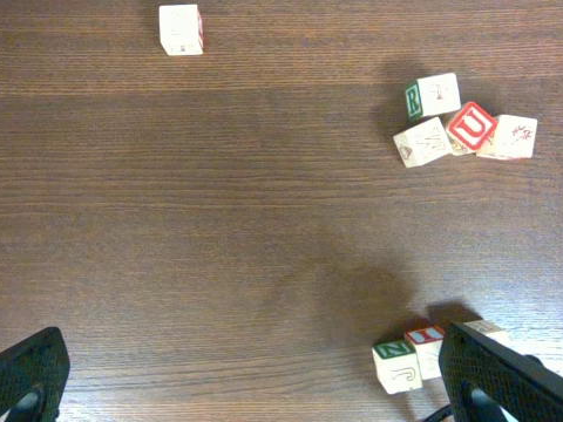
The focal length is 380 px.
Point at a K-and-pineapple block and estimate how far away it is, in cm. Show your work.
Location: (398, 369)
Edges: (377, 370), (416, 363)
Size in the image = √((416 − 377)² + (370 − 363)²) = 40 px
Physical size ≈ 3.3 cm
Distance from the camera = focal length × physical size ÷ size in the image = 380 × 3.3 ÷ 40 = 31.4 cm
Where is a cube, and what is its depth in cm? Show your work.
Location: (181, 25)
Edges: (160, 29), (202, 29)
Size in the image = 202 − 160 = 42 px
Physical size ≈ 3.4 cm
Distance from the camera = focal length × physical size ÷ size in the image = 380 × 3.4 ÷ 42 = 30.8 cm
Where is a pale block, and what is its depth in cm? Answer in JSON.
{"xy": [426, 339], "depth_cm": 32.1}
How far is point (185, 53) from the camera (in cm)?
32.5
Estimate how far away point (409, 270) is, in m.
0.339
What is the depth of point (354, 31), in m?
0.331
